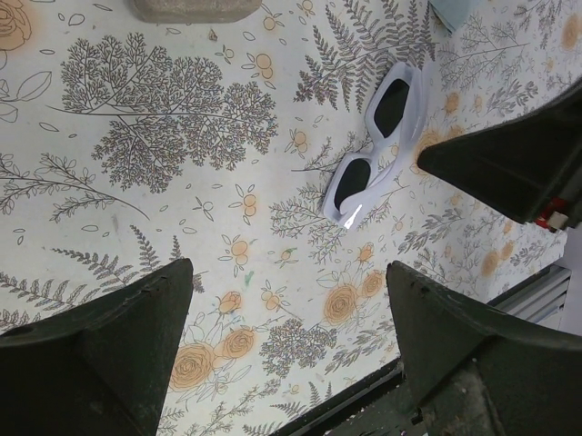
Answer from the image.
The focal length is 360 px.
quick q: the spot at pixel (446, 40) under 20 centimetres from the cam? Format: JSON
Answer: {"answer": false}
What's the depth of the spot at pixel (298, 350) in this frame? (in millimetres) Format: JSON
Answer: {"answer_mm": 327}
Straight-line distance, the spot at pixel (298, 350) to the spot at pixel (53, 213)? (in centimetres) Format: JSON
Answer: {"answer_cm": 22.7}
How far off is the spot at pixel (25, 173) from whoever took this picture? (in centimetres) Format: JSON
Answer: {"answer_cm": 18.5}
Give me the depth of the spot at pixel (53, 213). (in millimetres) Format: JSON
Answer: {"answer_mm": 197}
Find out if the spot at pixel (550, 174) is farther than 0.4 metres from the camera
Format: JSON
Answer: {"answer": false}
